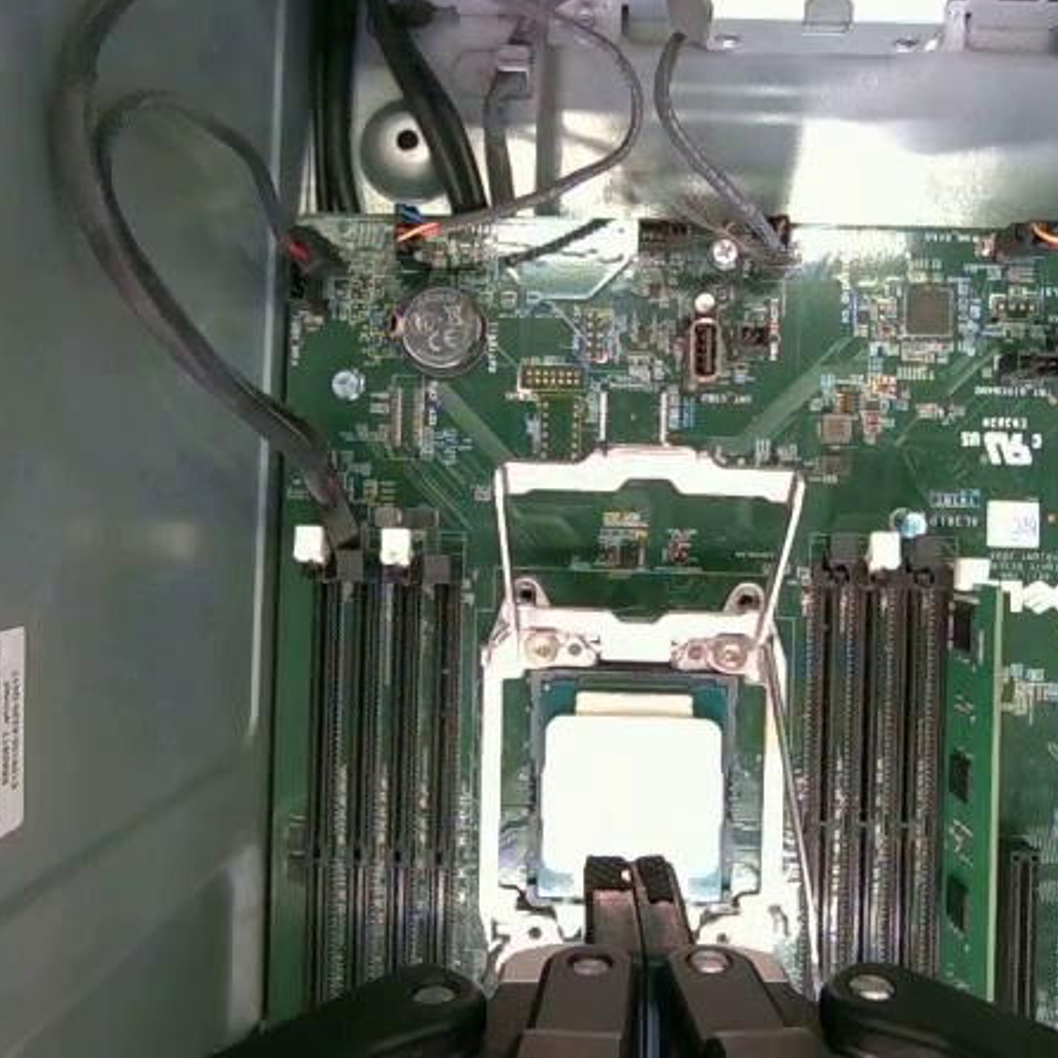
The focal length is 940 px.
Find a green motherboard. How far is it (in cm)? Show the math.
Pixel: (990, 428)
Edge pixels: (806, 980), (829, 228)
Span in pixels = sqrt((829 - 806)^2 + (980 - 228)^2) = 752 px
Actual span ≈ 18.8 cm
Depth = focal length * actual span / span in pixels = 940 * 18.8 / 752 = 23.5 cm
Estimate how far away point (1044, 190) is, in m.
0.249
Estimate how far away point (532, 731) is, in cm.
23.0
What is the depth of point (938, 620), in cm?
22.7
